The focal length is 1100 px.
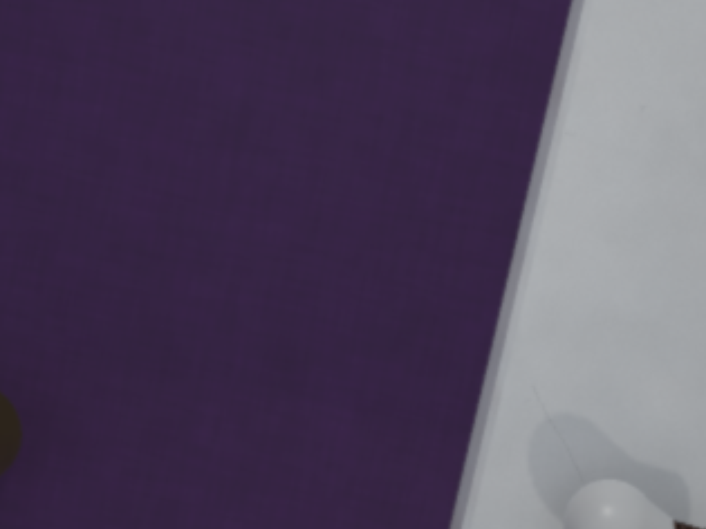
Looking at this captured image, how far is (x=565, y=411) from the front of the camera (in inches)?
10.88

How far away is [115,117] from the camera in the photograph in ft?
3.06

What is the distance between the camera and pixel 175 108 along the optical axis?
930mm

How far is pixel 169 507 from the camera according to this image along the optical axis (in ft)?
3.11

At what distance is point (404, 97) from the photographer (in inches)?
36.29

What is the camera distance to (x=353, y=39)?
36.26 inches

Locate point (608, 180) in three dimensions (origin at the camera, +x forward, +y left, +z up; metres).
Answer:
(0.273, -0.064, 0.021)

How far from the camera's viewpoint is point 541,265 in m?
0.28

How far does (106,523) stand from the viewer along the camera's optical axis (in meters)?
0.95

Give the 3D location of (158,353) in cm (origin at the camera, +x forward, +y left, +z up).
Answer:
(94.2, 16.5, -7.5)

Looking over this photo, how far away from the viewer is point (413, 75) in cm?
92.1
